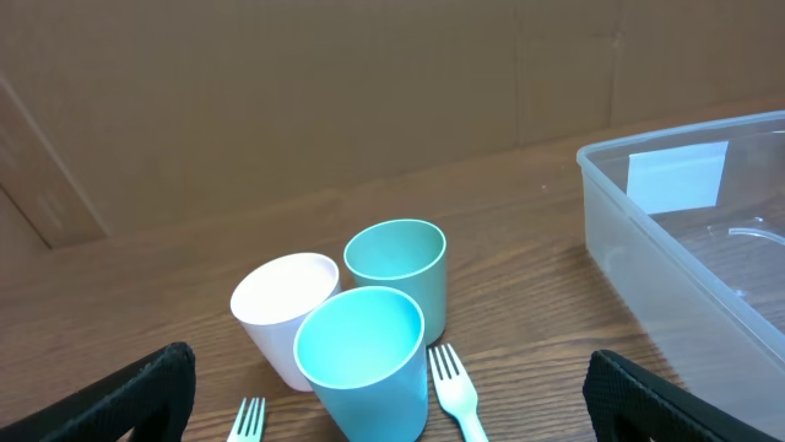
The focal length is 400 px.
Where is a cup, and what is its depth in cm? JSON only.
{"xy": [282, 290], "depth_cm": 30.3}
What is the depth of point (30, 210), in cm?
58.5
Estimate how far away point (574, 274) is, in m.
0.353
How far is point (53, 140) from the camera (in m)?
0.538
